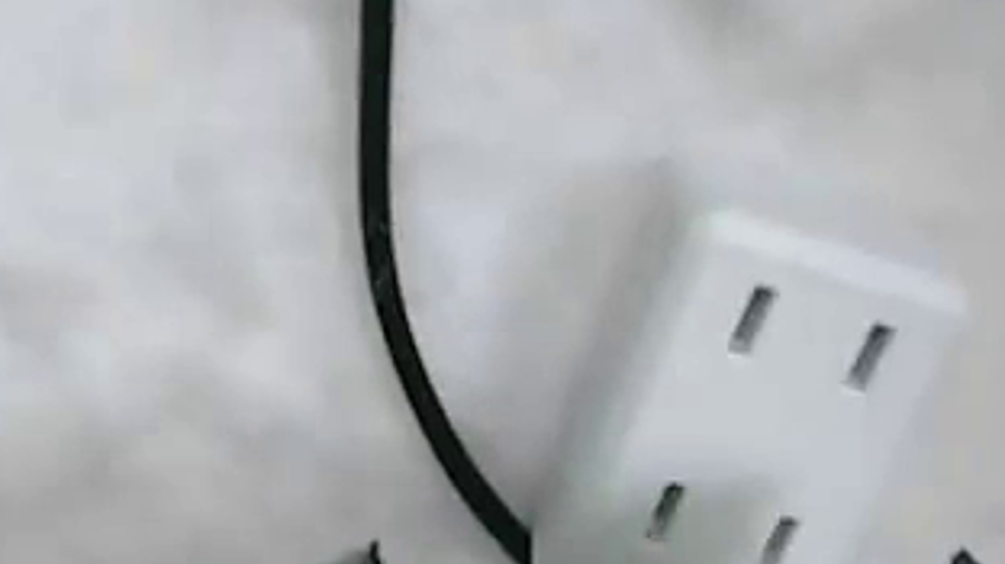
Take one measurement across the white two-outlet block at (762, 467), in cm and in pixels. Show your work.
Physical size ≈ 3.1 cm
Edge pixels: (591, 390), (867, 514)
Size in the image = √((867 − 591)² + (514 − 390)²) = 303 px
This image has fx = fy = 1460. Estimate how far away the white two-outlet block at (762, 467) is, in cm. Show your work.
Depth = focal length × physical size / size in the image = 1460 × 3.1 / 303 = 14.9 cm
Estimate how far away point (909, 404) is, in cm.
14.4
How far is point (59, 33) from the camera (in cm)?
13.1
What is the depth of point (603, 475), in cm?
14.7
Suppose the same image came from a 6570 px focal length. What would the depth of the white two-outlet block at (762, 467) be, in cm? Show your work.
Depth = focal length × physical size / size in the image = 6570 × 3.1 / 303 = 67.2 cm
